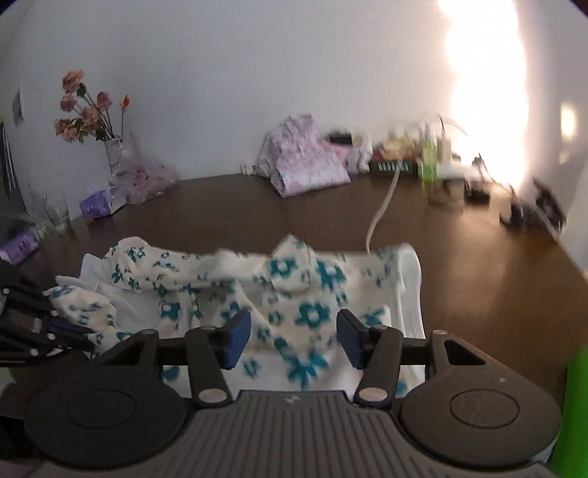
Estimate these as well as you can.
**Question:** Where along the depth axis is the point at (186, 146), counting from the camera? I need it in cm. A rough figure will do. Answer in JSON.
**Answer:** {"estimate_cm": 86}

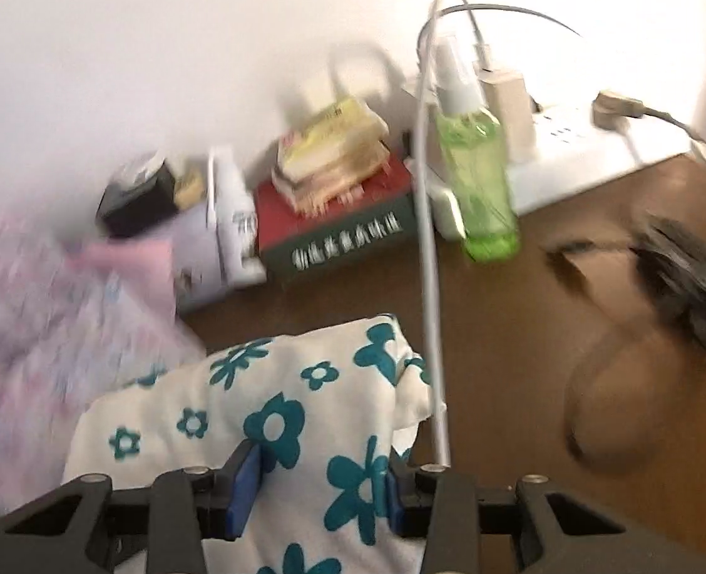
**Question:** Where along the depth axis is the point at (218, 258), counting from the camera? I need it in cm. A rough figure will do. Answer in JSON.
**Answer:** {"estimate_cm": 31}

